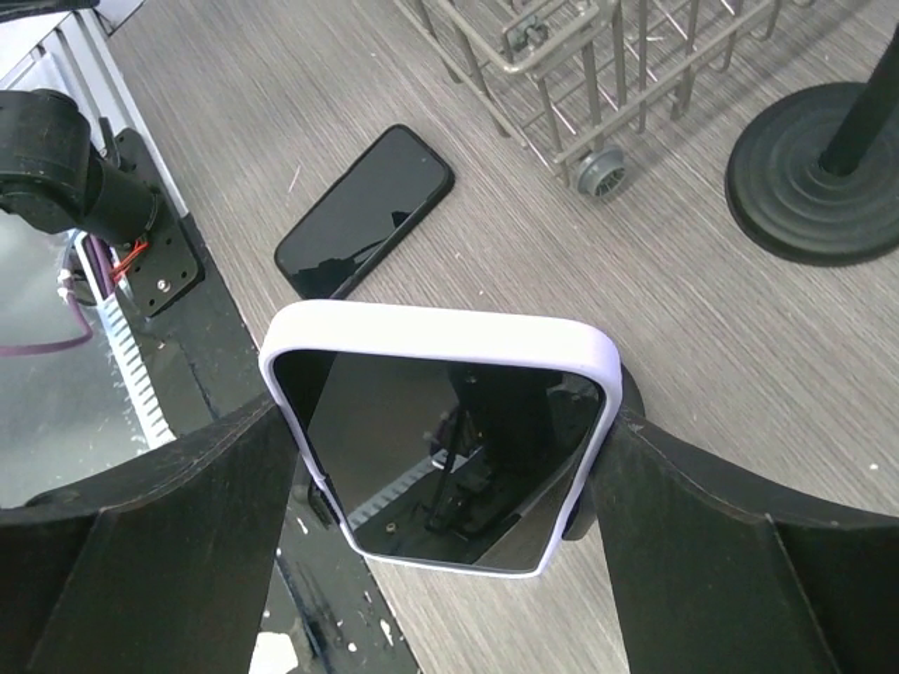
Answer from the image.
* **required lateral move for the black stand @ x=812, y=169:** Right
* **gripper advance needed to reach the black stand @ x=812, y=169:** 19 centimetres
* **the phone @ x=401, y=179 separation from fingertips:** 30 centimetres
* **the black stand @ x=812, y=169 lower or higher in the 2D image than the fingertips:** Higher
